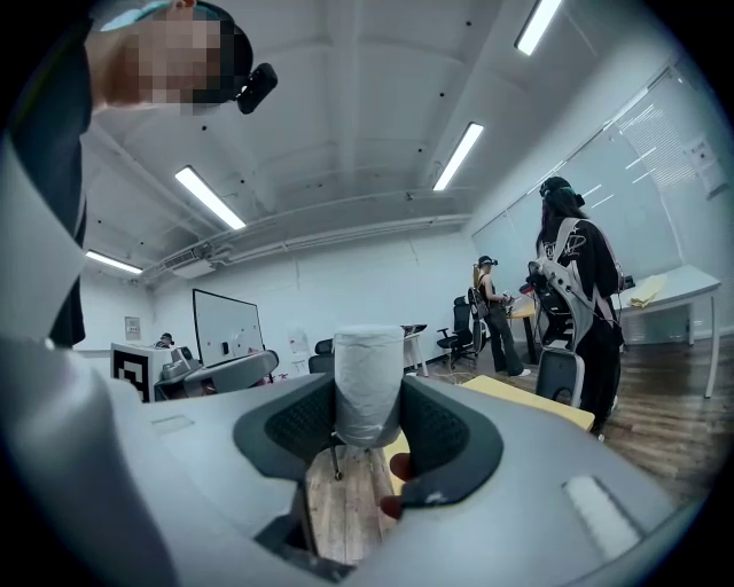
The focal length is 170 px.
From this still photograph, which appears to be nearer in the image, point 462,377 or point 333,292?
point 462,377

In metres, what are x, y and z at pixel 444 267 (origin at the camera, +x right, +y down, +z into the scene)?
(1.472, -0.409, 3.238)

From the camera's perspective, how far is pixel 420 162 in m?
2.589

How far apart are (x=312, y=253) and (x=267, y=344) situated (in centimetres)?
183.6

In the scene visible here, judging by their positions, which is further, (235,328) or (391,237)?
(391,237)

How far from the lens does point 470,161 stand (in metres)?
2.393

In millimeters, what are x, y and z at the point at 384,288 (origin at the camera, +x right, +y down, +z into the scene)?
(280, -4, 3115)

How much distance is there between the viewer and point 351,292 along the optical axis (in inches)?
120.25

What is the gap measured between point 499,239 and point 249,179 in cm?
408.3

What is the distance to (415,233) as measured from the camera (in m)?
3.356

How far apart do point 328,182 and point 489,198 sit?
2787 mm

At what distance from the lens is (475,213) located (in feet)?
9.456

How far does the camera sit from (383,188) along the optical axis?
10.460 feet

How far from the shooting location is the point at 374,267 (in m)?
3.170

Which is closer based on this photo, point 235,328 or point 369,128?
point 235,328

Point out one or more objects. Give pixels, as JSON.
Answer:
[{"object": "white roll", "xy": [367, 384]}]

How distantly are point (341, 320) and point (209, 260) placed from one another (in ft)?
8.645

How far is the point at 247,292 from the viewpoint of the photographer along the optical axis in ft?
9.541
